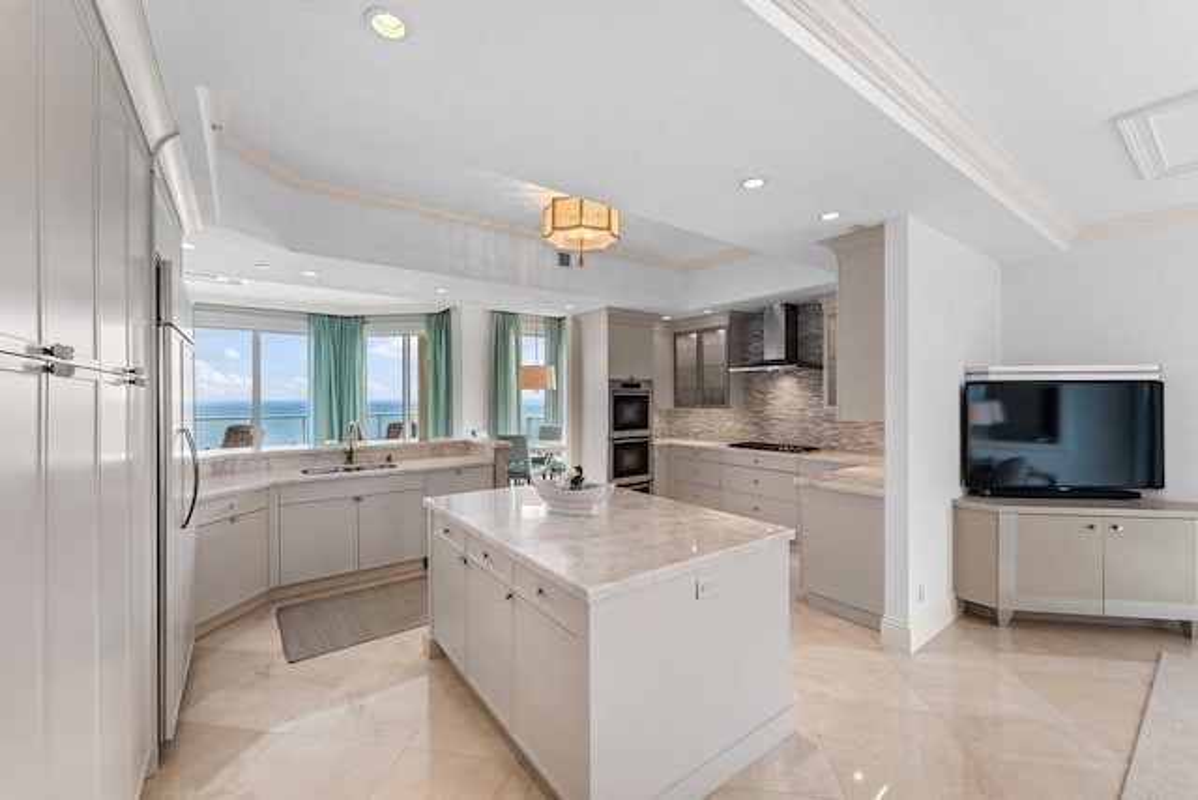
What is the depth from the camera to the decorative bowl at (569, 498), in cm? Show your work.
Edge pixels: (533, 486), (614, 490)
True size across the line of sight ≈ 37.7 cm
Apparent size = sqrt((614 - 533)^2 + (490 - 486)^2) = 81 px
Focal length ≈ 530 px
Distance = focal length * true size / apparent size = 530 * 37.7 / 81 = 246.7 cm
